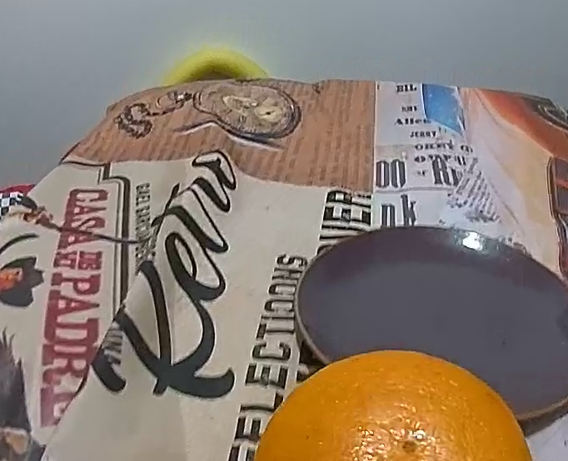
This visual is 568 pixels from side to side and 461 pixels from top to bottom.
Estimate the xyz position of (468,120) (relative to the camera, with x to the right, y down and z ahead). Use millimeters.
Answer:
(216, -142, 590)

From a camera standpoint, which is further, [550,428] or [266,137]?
[266,137]

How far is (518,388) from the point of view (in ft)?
0.835

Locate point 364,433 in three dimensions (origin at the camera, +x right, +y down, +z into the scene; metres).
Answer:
(0.015, 0.038, 0.090)

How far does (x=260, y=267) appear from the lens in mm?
375

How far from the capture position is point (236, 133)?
1.773 feet

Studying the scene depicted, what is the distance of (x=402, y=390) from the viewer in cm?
9.8

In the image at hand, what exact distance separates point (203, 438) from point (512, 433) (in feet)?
0.615

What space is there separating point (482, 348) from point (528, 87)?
1.403 metres

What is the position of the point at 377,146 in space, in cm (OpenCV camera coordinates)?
(10.1, -9.5, 56.3)

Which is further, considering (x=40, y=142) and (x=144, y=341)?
(x=40, y=142)

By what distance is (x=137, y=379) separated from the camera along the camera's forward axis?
0.270 metres

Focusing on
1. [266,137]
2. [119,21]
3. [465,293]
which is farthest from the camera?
[119,21]

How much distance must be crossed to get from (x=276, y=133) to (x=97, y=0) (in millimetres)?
931

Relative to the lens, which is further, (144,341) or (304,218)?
(304,218)

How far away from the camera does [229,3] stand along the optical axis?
124.2 centimetres

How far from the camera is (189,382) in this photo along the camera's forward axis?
27.9 cm

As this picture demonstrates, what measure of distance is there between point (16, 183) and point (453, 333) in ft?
4.651

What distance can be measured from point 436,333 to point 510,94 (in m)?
0.506

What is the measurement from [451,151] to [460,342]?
29.4 cm

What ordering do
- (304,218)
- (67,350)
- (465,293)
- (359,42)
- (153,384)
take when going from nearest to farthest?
(153,384)
(67,350)
(465,293)
(304,218)
(359,42)

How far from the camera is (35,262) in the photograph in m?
0.349

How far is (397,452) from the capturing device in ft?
0.285
